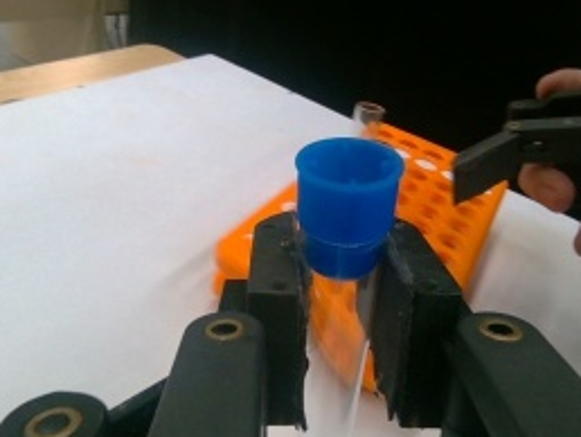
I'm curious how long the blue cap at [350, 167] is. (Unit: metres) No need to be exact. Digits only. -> 0.03
